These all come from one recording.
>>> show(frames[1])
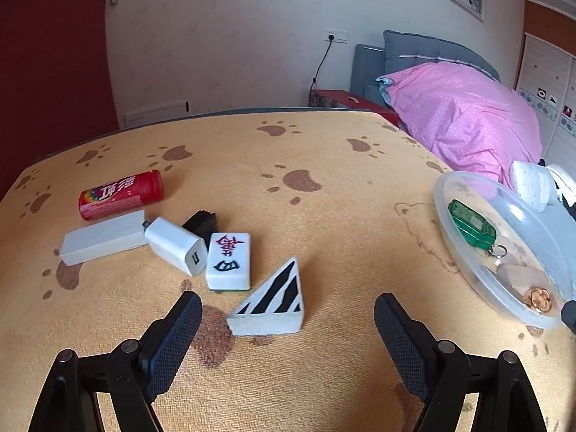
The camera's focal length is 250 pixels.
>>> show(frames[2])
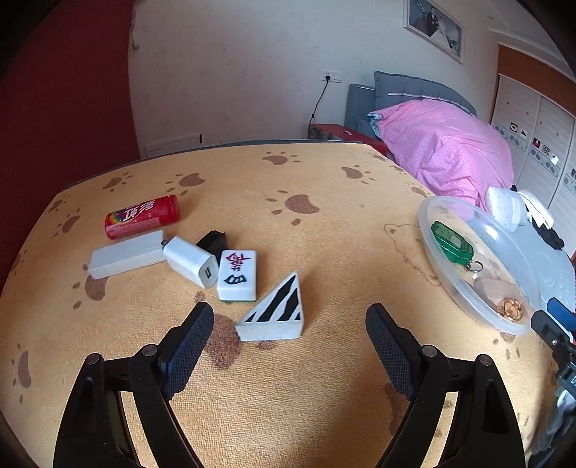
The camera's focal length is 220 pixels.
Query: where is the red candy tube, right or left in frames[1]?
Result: left
